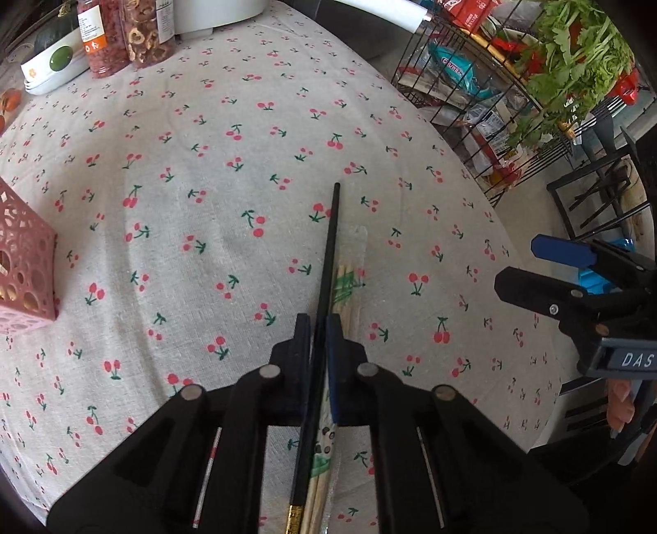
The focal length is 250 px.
Question: I'm wondering how far the cherry-print tablecloth at pixel x=205, y=185 is from point x=347, y=457. I need it in cm.
Answer: 18.0 cm

Question: I want to know how far the black chopstick at pixel x=331, y=229 is from the camera. I need it in cm.
Answer: 14.9 cm

Question: In three-dimensional space, how far apart are point x=412, y=458 and the black chopstick at pixel x=331, y=229? I need it in cm.
Answer: 12.6 cm

Question: distance from camera to point x=456, y=279? I need it in cm.
Answer: 15.8 cm

Question: How far is point x=174, y=260 from point x=456, y=279? I need it in cm.
Answer: 18.0 cm

Question: Find the distance between point x=412, y=458 and the camera. I need it in cm.
Answer: 3.9 cm

